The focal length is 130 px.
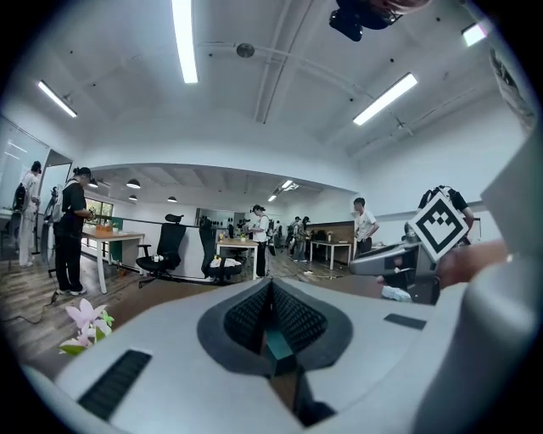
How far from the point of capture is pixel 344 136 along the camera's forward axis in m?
2.592

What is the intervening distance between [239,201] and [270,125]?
11.546ft

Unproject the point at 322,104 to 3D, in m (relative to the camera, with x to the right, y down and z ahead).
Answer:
(1.036, -2.261, 1.998)

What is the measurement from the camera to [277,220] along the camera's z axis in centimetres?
577.0

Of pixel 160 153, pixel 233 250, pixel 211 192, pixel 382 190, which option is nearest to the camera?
pixel 160 153

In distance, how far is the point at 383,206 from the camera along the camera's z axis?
252.2 centimetres

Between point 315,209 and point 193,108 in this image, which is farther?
point 315,209

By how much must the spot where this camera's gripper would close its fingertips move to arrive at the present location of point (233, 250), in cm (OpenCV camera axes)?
(-124.5, 107.0, 394.0)

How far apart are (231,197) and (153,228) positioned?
3.778m

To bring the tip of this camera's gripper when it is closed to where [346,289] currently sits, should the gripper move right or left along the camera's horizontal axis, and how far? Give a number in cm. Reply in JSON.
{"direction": "right", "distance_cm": 36.9}

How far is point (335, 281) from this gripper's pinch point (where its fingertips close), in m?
0.721

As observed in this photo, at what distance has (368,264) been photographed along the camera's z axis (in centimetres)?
17.0

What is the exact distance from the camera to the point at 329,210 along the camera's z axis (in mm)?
4629

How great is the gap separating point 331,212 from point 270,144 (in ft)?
10.948

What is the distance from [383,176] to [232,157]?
3497 mm

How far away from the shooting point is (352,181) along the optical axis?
3033mm

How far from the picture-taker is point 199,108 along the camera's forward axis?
2.155 meters

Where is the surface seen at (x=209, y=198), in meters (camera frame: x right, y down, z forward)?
(-2.688, -0.764, 5.202)

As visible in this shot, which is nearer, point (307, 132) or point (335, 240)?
point (307, 132)

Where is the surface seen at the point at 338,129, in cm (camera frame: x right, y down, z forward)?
(149.9, -194.2, 233.6)

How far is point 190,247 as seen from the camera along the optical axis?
1.939 metres

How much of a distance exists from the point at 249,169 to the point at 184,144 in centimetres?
145.7

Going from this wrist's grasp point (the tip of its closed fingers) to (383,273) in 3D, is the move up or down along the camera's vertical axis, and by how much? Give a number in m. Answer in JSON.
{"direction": "down", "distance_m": 0.033}

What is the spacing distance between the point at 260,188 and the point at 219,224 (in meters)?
2.364

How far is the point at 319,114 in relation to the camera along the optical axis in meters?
2.246

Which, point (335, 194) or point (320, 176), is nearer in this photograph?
point (320, 176)

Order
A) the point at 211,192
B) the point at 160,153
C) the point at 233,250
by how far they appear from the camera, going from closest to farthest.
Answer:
the point at 160,153
the point at 233,250
the point at 211,192
